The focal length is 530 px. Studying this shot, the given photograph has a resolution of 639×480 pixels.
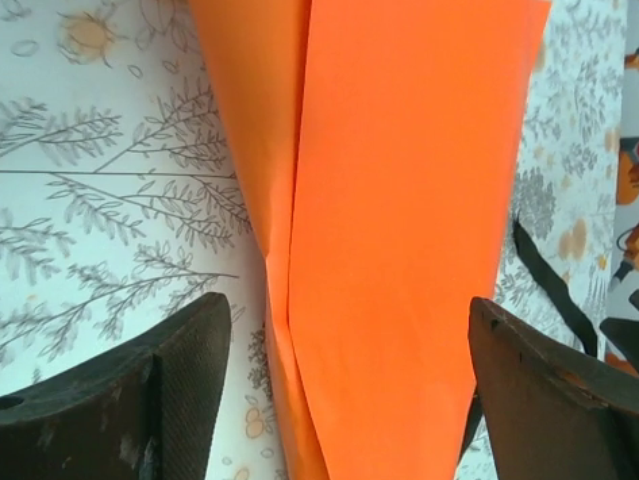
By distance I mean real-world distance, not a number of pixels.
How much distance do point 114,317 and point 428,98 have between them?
188 millimetres

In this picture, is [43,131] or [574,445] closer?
[574,445]

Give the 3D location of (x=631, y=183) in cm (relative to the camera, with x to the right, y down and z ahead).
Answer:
(43.0, -7.8, 70.5)

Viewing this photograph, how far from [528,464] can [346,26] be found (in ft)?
0.541

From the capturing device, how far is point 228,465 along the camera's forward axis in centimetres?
26.2

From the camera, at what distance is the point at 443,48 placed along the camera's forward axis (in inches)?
11.25

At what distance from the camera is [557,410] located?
0.269 feet

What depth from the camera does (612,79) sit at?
61.5 centimetres

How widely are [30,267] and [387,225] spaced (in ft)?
0.516

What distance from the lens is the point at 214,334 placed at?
134 millimetres

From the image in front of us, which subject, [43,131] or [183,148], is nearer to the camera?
[43,131]

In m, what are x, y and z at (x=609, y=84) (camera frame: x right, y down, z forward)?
(0.347, -0.186, 0.613)

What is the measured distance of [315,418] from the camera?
238 mm

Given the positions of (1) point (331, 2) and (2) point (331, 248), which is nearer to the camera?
(1) point (331, 2)

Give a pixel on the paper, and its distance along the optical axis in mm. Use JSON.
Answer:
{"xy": [403, 253], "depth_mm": 283}

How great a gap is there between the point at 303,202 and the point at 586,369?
0.140 metres

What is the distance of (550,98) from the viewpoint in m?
0.494

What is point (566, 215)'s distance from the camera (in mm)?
541
